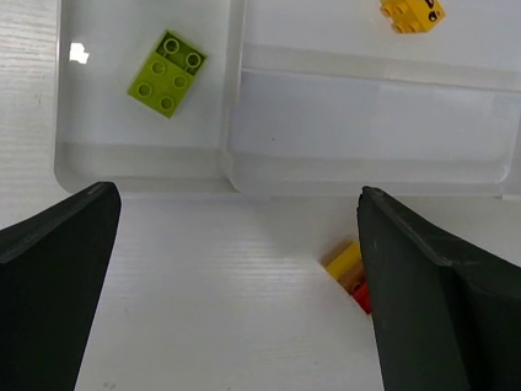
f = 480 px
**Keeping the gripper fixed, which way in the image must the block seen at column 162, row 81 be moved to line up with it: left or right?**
right

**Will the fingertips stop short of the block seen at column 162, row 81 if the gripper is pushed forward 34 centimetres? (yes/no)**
no

